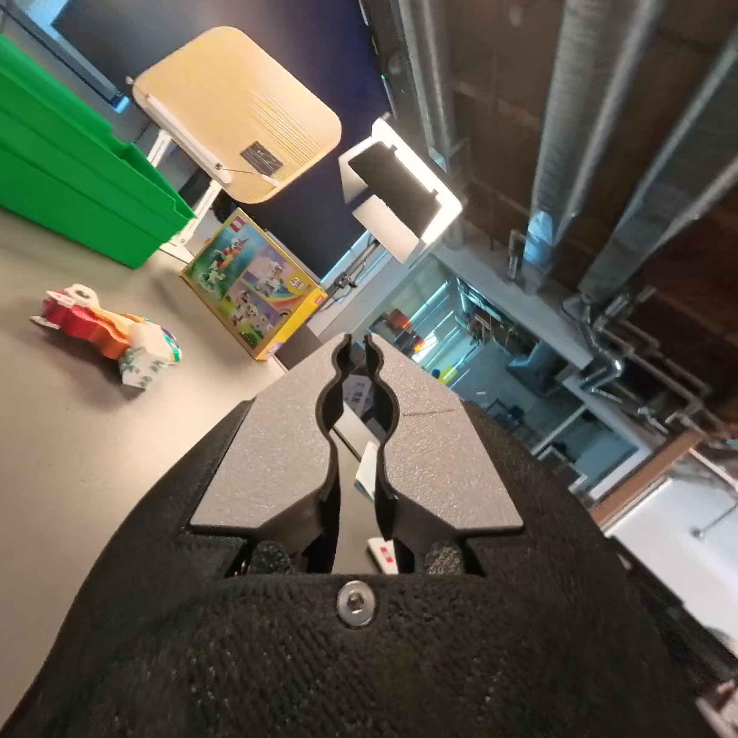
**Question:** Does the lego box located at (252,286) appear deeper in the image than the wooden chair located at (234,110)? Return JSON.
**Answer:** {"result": false}

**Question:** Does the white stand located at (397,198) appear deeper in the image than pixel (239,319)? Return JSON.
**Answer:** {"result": true}

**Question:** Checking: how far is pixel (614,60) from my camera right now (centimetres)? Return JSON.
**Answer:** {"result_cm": 176.8}

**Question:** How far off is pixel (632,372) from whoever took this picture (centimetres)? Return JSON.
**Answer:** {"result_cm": 469.3}

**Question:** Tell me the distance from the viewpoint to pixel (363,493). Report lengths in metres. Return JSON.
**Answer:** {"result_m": 0.422}

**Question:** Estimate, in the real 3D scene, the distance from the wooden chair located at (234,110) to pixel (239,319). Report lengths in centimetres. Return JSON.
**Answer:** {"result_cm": 38.7}

